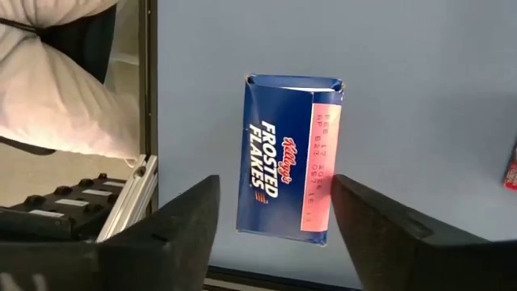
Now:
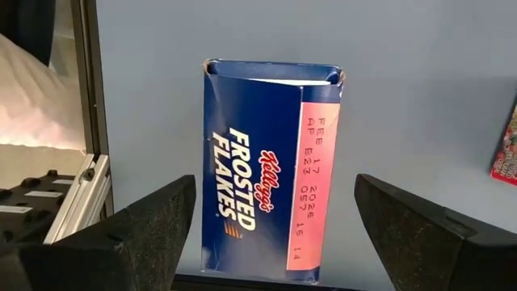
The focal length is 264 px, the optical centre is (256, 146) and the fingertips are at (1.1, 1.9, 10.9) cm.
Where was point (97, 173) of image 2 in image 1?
[148, 170]
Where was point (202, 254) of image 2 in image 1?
[237, 217]
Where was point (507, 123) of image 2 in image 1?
out of view
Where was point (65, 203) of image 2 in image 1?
[120, 196]
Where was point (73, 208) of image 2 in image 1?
[128, 198]
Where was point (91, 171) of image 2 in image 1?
[143, 169]
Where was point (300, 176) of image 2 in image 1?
[311, 157]
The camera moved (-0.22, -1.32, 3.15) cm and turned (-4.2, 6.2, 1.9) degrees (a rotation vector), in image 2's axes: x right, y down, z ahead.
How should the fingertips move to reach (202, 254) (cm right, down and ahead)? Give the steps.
Match in image 1: (237, 217)
Lens distortion: small
Without the rotation = (237, 217) rotated by (4.2, -6.2, -1.9) degrees = (211, 198)
Disparity in y = 198 - 254 = -56 px
Pixels from centre = 198 - 146 = 52 px
Depth = (focal length * move down - pixels from centre * move ahead) / disparity = (264 * (-1.32) - 52 * 3.15) / (-56) = (-348.48 - 163.8) / (-56) = -512.28 / (-56) = 9.1 cm
Right of the camera = (x - centre x) * depth / focal length = (202 - 256) * 9.1 / 264 = -1.9 cm
Down from the camera = (y - centre y) * depth / focal length = (254 - 146) * 9.1 / 264 = 3.7 cm
From the fingertips = (right, down, depth) - fingertips = (-1.9, 3.7, 9.1) - (1.1, 1.9, 10.9) = (-3.0, 1.8, -1.8) cm
Would the fingertips close on that exact spot? maybe
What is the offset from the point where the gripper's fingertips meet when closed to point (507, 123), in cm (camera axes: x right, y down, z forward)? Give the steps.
Match in image 1: out of view, so can't triangulate
Depth ~ 18.4 cm
Right of the camera ~ 17.8 cm
Down from the camera ~ -1.6 cm
From the fingertips = (right, down, depth) - fingertips = (17.8, -1.6, 18.4) - (1.1, 1.9, 10.9) = (16.7, -3.5, 7.5) cm
Would the fingertips close on that exact spot? no
